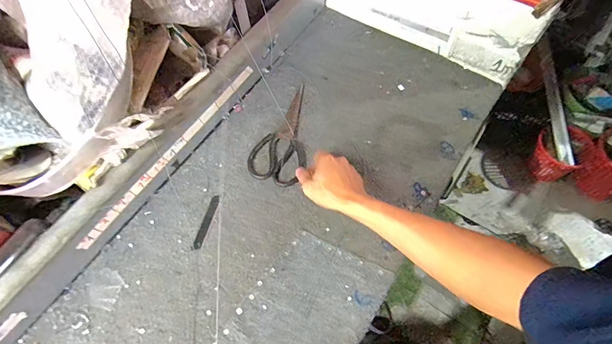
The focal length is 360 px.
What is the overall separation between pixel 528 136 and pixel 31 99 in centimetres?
190.2

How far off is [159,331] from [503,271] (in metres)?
0.48

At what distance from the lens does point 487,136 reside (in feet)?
6.04

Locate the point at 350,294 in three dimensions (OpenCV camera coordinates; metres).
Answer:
(0.069, 0.187, 0.550)

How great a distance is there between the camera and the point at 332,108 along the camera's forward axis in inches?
28.32

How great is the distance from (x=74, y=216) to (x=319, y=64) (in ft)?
1.75

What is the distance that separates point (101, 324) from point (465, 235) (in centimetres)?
54.0

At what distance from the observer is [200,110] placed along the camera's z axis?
653mm

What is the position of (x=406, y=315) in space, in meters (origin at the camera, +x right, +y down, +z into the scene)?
(0.418, 0.596, 1.495)

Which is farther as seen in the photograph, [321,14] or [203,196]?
[321,14]

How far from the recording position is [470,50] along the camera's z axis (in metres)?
0.72

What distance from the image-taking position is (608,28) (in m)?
1.49

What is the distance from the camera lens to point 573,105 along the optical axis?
5.625 ft

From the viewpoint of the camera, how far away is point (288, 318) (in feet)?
1.77

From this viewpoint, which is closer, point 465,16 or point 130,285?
point 130,285

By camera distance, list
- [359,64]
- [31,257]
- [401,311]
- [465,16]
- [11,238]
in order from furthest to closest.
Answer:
[401,311]
[359,64]
[465,16]
[11,238]
[31,257]

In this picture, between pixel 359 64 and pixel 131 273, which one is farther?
pixel 359 64

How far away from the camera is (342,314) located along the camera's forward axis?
0.54 meters

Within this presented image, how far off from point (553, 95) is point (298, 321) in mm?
1767

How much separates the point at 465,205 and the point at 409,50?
1.17 meters

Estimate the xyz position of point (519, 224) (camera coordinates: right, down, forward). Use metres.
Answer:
(0.977, 0.239, 1.652)

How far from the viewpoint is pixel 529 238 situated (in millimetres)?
1634

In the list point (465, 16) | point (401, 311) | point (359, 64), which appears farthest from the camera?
point (401, 311)
